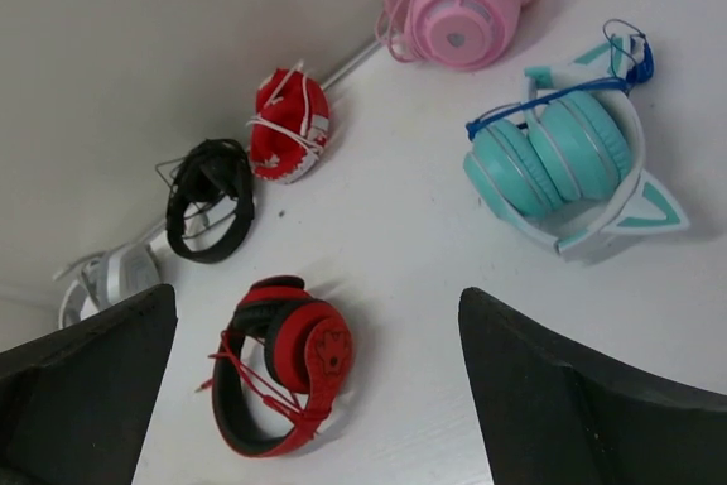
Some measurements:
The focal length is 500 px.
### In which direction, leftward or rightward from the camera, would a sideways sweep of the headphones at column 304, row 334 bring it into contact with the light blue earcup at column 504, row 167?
Rightward

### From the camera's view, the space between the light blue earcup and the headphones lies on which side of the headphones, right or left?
Right

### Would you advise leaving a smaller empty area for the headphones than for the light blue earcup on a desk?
No

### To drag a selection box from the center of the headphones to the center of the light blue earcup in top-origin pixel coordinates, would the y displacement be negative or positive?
Negative

